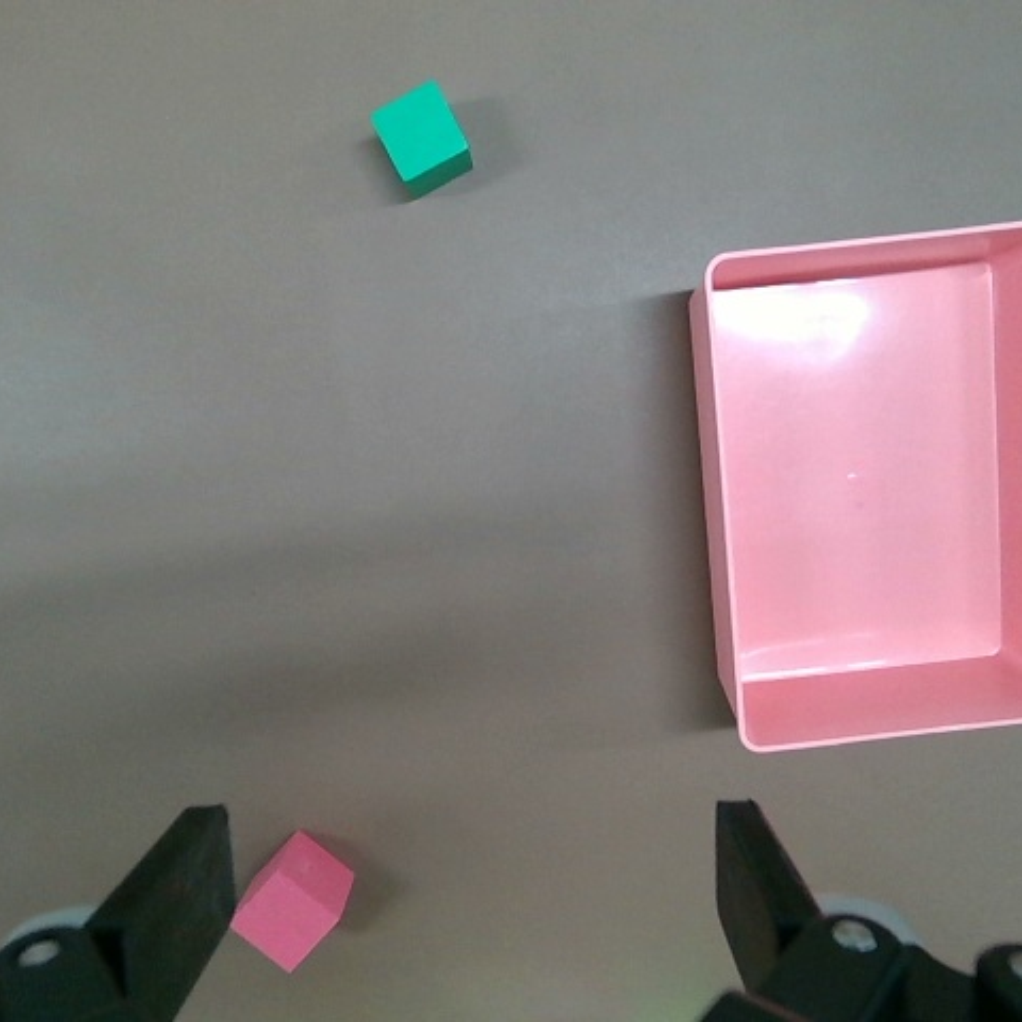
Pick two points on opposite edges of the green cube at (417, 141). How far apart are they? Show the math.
Physical size: about 4.8 cm
Opposite edges: (390, 155), (457, 122)
Size in the image = sqrt((457 - 390)^2 + (155 - 122)^2) = 75 px
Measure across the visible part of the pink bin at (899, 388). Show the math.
Physical size: about 32.4 cm
Opposite edges: (891, 238), (931, 730)
Size in the image = sqrt((931 - 891)^2 + (730 - 238)^2) = 494 px
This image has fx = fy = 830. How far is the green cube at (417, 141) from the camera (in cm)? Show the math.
Depth = focal length * physical size / size in the image = 830 * 4.8 / 75 = 53.1 cm
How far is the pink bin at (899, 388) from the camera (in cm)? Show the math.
Depth = focal length * physical size / size in the image = 830 * 32.4 / 494 = 54.4 cm
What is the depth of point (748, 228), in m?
0.586
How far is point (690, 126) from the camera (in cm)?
57.5
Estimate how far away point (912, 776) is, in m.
0.651
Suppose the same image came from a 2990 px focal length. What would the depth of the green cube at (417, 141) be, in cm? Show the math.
Depth = focal length * physical size / size in the image = 2990 * 4.8 / 75 = 191.4 cm
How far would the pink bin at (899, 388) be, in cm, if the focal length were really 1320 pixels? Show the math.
Depth = focal length * physical size / size in the image = 1320 * 32.4 / 494 = 86.6 cm
